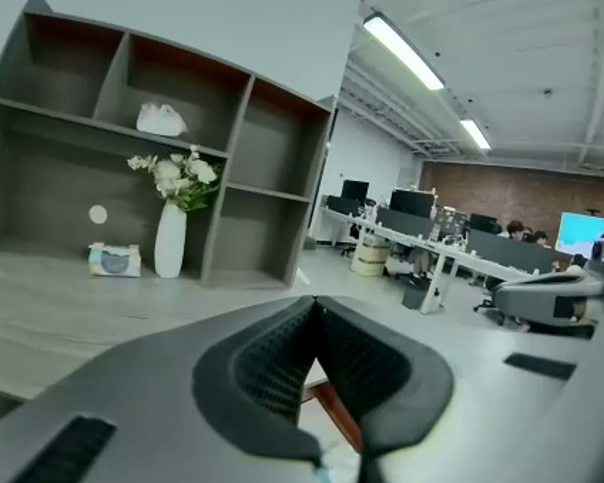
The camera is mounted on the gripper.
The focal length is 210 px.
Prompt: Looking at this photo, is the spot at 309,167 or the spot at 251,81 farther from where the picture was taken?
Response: The spot at 309,167

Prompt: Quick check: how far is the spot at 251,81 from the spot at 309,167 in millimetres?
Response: 297 mm

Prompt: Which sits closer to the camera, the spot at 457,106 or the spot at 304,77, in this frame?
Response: The spot at 304,77

